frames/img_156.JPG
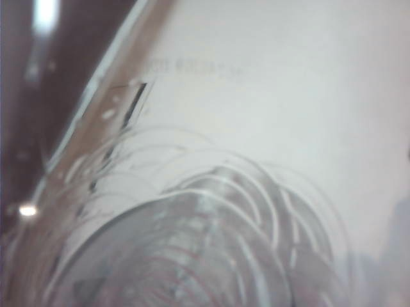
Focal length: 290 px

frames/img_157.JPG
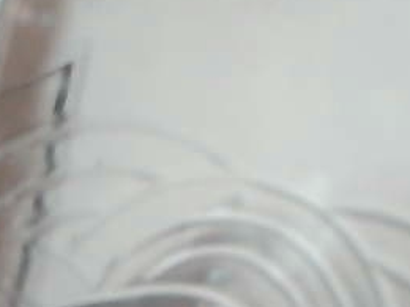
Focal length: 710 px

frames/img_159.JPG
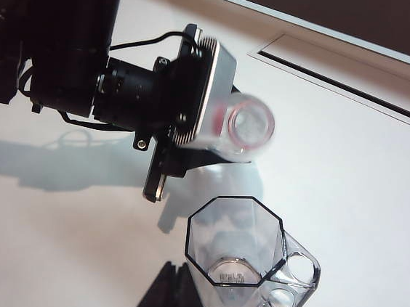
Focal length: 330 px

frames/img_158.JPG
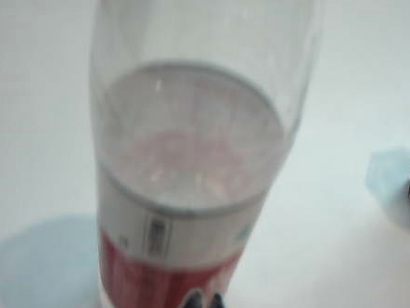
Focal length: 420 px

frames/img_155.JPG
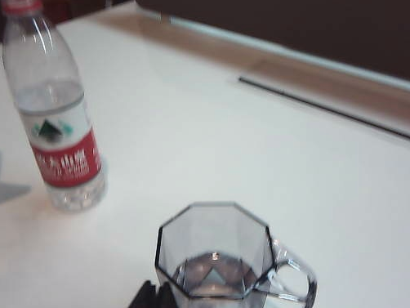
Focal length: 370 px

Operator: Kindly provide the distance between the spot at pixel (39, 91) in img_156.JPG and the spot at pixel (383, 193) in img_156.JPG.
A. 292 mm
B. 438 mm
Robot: B
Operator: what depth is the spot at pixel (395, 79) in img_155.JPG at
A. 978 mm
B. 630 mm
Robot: B
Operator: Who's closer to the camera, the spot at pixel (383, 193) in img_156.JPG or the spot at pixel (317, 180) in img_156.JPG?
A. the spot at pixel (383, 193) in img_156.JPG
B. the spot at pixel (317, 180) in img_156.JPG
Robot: A
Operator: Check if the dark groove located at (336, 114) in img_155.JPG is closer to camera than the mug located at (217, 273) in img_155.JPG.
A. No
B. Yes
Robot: A
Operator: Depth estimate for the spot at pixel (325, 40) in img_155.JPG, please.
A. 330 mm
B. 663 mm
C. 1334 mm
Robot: B
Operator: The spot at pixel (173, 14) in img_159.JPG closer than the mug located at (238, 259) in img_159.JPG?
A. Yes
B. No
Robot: B
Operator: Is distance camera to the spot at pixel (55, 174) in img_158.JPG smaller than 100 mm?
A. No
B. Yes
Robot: A
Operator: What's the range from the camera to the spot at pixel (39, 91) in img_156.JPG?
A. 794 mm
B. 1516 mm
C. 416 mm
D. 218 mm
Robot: C
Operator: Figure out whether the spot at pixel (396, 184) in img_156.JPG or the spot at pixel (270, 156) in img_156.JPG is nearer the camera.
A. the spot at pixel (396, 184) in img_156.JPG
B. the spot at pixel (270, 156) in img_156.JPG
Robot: A
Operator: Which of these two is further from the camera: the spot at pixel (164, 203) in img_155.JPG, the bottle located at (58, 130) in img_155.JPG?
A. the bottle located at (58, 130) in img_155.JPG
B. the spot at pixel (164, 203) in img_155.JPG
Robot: B
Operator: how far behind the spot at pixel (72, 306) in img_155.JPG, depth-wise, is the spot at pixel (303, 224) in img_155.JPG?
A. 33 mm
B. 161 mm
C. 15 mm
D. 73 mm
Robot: D
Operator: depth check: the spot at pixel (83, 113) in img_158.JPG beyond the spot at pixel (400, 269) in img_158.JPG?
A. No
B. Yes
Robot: B
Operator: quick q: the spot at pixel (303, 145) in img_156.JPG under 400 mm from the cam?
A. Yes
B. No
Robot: A
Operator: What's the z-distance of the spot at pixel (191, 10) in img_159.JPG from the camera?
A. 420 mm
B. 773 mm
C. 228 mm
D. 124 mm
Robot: B
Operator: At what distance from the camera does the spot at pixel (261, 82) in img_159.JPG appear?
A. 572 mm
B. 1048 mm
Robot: A
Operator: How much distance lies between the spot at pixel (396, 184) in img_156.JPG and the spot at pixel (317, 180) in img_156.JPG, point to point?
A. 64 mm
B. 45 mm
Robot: B
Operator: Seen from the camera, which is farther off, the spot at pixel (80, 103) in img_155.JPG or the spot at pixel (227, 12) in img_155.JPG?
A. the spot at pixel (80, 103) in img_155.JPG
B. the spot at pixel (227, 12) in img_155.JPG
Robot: B
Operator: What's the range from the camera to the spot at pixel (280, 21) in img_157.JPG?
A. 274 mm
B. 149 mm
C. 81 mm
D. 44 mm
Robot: A
